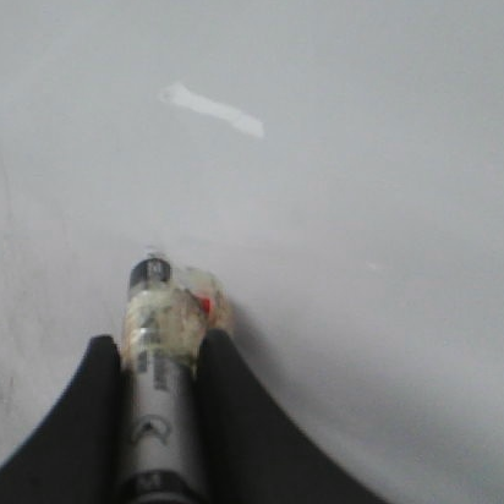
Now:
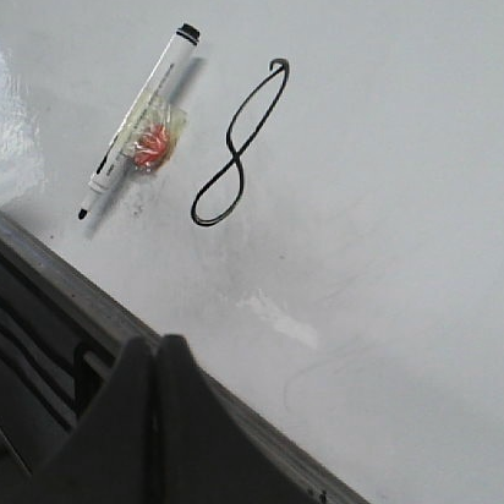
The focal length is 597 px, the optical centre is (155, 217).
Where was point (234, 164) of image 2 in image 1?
hidden
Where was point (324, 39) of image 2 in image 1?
[212, 225]
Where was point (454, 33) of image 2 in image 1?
[424, 297]
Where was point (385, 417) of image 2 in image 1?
out of view
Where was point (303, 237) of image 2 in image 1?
out of view
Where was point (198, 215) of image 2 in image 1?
hidden
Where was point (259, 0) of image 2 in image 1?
[106, 108]
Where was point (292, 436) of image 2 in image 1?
out of view
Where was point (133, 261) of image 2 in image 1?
out of view
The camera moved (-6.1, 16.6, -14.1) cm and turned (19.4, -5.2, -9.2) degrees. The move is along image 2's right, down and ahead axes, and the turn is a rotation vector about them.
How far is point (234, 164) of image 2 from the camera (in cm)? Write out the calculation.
Match in image 1: hidden, so can't triangulate
Estimated depth ~ 33.6 cm
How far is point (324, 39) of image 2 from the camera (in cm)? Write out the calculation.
Match in image 1: (212, 225)
Lens distortion: small
Without the rotation = (212, 225) rotated by (-19.4, 5.2, 9.2) degrees = (254, 452)
Disparity in y = 452 - 39 = 413 px
Pixels from centre = 452 - 217 = 235 px
Depth = (focal length * move down - pixels from centre * move ahead) / disparity = (597 * 16.6 - 235 * (-14.1)) / 413 = (9910.2 - (-3313.5)) / 413 = 13223.7 / 413 = 32.0 cm
